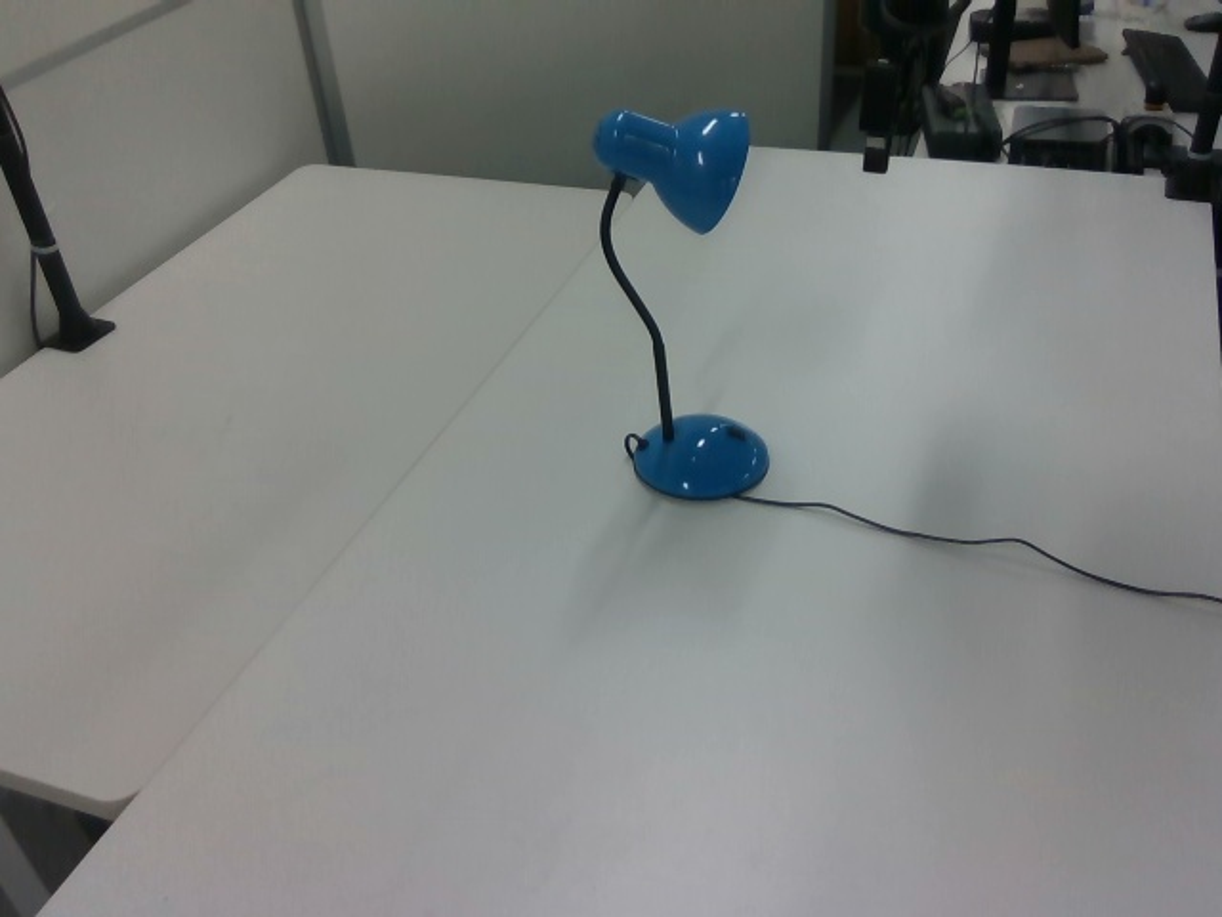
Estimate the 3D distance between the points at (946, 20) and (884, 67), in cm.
7.4
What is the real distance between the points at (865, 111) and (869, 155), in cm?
4.8
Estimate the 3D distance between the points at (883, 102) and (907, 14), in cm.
7.2
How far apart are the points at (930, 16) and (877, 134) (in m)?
0.102
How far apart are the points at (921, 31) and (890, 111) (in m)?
0.070
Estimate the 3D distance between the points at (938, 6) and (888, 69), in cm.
6.7
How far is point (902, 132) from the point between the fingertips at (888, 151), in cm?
4.3
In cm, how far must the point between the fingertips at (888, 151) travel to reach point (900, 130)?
4.3
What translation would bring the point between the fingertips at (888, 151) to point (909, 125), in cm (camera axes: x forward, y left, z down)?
2.2, -2.5, -3.1
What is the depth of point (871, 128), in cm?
98.9
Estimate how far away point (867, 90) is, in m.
0.975
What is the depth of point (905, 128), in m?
1.096
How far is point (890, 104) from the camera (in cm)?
97.2
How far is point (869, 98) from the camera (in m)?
0.977
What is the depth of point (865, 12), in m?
0.984
